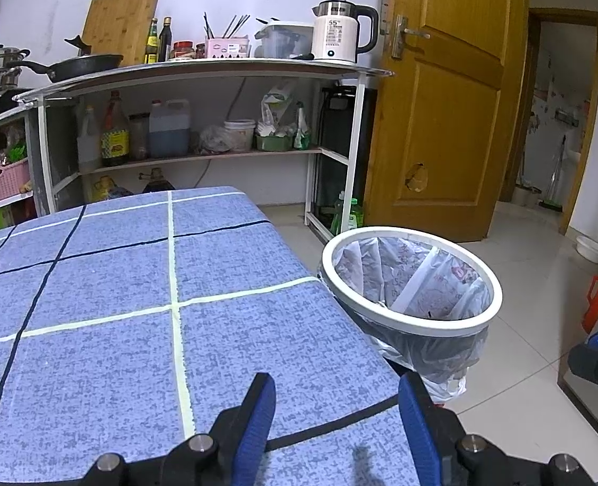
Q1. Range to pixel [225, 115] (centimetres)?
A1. ~128.6 centimetres

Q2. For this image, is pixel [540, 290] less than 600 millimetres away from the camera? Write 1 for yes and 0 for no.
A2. 0

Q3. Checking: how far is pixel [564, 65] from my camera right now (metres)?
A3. ~2.166 metres

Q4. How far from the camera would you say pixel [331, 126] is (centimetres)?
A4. ~129.3 centimetres

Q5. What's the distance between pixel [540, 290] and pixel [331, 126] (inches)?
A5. ~45.3 inches

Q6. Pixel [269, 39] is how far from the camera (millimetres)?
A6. ~1033 millimetres

